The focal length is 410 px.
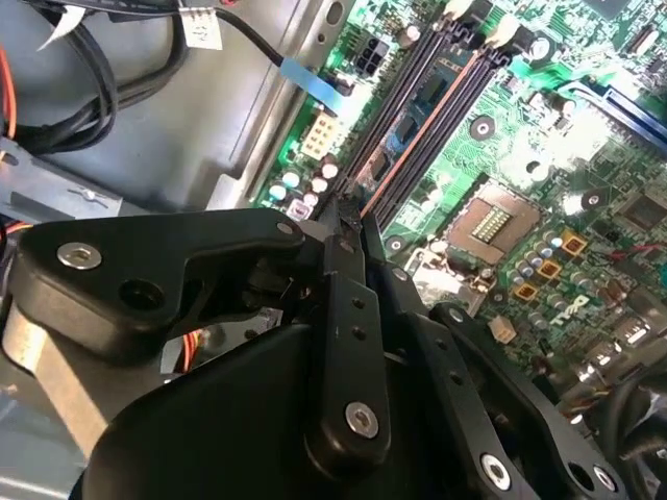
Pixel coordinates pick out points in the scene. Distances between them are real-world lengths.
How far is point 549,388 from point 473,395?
0.23m

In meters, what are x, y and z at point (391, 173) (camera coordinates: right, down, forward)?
(0.028, -0.037, 0.199)

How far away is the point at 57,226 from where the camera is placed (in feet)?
0.24

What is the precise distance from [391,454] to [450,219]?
0.17 m

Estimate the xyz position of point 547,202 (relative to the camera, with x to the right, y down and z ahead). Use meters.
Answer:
(0.114, -0.025, 0.216)

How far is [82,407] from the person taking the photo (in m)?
0.06

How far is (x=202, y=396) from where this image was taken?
0.06 metres

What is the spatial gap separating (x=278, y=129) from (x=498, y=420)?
0.542 ft

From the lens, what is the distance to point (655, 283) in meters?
0.24

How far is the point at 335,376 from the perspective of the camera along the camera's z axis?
2.75 inches

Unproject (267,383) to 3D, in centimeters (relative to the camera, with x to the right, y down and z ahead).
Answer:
(-1.1, 2.3, 7.1)

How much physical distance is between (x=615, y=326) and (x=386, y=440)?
0.856ft

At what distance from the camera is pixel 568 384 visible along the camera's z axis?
25.8cm

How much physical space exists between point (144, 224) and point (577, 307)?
25.6 centimetres

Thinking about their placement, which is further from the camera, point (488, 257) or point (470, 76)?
point (488, 257)

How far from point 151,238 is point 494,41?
15.3 cm

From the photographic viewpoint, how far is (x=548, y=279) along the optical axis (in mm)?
240

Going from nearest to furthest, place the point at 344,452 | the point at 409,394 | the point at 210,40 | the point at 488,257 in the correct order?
1. the point at 344,452
2. the point at 409,394
3. the point at 210,40
4. the point at 488,257

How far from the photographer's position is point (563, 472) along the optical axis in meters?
0.08

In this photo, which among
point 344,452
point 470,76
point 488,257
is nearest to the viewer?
point 344,452

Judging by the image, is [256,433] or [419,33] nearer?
[256,433]

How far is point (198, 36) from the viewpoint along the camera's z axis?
0.15 metres

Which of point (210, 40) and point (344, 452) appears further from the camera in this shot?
point (210, 40)
